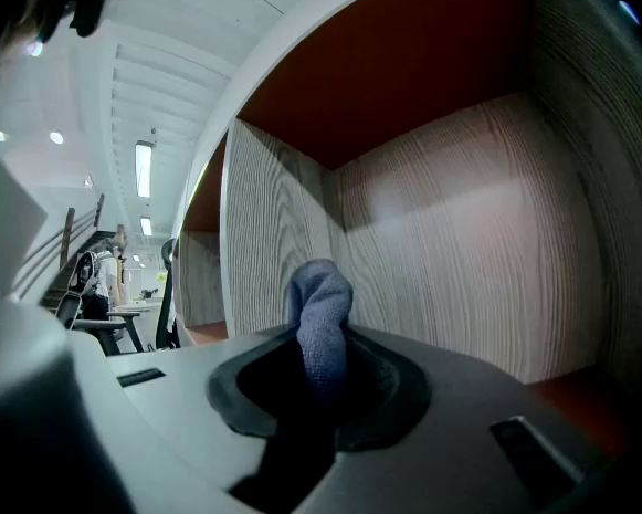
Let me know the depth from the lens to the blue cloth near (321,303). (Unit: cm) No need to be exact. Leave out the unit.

9

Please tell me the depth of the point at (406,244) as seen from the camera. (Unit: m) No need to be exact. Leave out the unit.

0.15

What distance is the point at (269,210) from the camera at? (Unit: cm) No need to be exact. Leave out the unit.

12

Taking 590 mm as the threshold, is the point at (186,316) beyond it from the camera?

No.

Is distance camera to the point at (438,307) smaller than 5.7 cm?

No.

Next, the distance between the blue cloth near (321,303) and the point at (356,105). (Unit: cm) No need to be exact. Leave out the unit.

16

